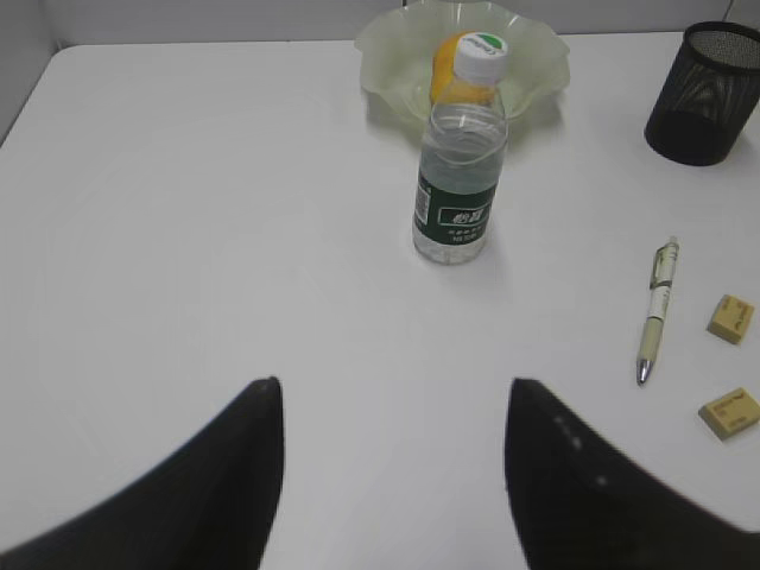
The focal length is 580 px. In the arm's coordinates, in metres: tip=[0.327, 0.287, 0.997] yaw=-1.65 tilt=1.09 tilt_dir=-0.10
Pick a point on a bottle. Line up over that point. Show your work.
Bottle: pixel (466, 133)
Where the gripper would land: below the image
Error right in the image ≈ 0.053 m
Error up in the image ≈ 0.253 m
Image right, in the arm's axes = (cos(yaw), sin(yaw)) = (cos(-1.65), sin(-1.65)) = (-0.079, -0.997)
Image up, in the arm's axes = (-sin(yaw), cos(yaw)) = (0.997, -0.079)
Move = error right * image right + error up * image up = 0.053 * (-0.079, -0.997) + 0.253 * (0.997, -0.079) = (0.248, -0.073) m
Target = tip + move = (0.327, 0.287) + (0.248, -0.073) = (0.575, 0.214) m
Distance to move = sqrt(0.248^2 + (-0.073)^2) = 0.259 m
Already lined up (within 0.02 m)? 0.259 >= 0.02, so no
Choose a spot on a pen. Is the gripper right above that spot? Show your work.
Pen: pixel (660, 282)
Where the gripper would land: below the image
Error right in the image ≈ 0.210 m
Error up in the image ≈ 0.224 m
Image right, in the arm's axes = (cos(yaw), sin(yaw)) = (cos(-1.65), sin(-1.65)) = (-0.079, -0.997)
Image up, in the arm's axes = (-sin(yaw), cos(yaw)) = (0.997, -0.079)
Move = error right * image right + error up * image up = 0.210 * (-0.079, -0.997) + 0.224 * (0.997, -0.079) = (0.207, -0.227) m
Target = tip + move = (0.327, 0.287) + (0.207, -0.227) = (0.534, 0.060) m
Distance to move = sqrt(0.207^2 + (-0.227)^2) = 0.307 m
Lined up (within 0.02 m)? 0.307 >= 0.02, so no
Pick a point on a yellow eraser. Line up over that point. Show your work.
Yellow eraser: pixel (734, 410)
Where the gripper would land: below the image
Error right in the image ≈ 0.225 m
Error up in the image ≈ 0.122 m
Image right, in the arm's axes = (cos(yaw), sin(yaw)) = (cos(-1.65), sin(-1.65)) = (-0.079, -0.997)
Image up, in the arm's axes = (-sin(yaw), cos(yaw)) = (0.997, -0.079)
Move = error right * image right + error up * image up = 0.225 * (-0.079, -0.997) + 0.122 * (0.997, -0.079) = (0.104, -0.234) m
Target = tip + move = (0.327, 0.287) + (0.104, -0.234) = (0.431, 0.053) m
Distance to move = sqrt(0.104^2 + (-0.234)^2) = 0.256 m
Already lined up (within 0.02 m)? 0.256 >= 0.02, so no
